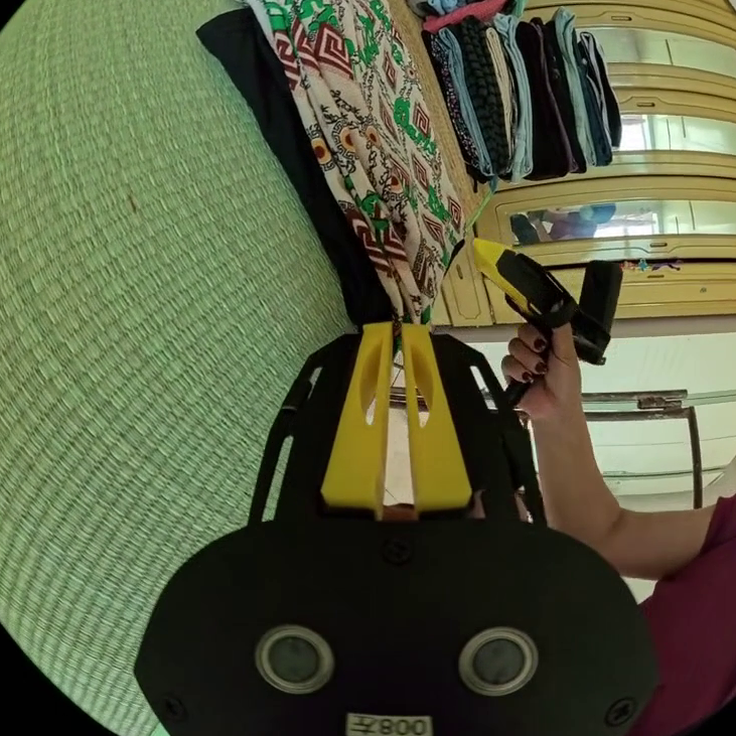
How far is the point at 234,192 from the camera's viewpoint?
0.619ft

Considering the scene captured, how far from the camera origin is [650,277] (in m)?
1.116

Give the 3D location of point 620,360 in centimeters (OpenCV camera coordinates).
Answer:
(187.0, 0.1, 157.5)

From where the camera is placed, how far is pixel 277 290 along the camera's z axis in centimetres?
23.2

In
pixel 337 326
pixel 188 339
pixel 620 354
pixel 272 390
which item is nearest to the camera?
pixel 188 339

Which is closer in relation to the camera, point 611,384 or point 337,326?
point 337,326

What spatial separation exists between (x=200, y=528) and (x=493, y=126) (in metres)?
1.113

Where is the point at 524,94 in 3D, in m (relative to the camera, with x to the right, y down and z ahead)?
(0.466, -0.842, 0.516)

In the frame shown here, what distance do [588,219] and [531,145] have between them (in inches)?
37.67

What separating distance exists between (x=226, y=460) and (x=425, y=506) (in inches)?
7.17

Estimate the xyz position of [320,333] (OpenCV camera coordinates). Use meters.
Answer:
(-0.046, -0.033, 0.272)

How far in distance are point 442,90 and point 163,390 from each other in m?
1.070

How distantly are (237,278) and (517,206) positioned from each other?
1.752m

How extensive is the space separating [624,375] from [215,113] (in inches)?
101.24

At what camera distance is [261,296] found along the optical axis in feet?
0.721

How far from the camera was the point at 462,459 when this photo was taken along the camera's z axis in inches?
2.82

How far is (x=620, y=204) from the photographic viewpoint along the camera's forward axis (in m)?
0.999

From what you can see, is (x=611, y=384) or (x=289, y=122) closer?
(x=289, y=122)

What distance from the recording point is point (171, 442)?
0.166m

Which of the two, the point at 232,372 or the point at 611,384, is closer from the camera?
the point at 232,372

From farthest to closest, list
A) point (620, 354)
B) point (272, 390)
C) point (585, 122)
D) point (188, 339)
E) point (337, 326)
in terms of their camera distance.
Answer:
point (620, 354)
point (585, 122)
point (337, 326)
point (272, 390)
point (188, 339)

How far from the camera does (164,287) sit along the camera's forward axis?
0.159 meters

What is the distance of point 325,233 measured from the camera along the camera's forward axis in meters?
0.254
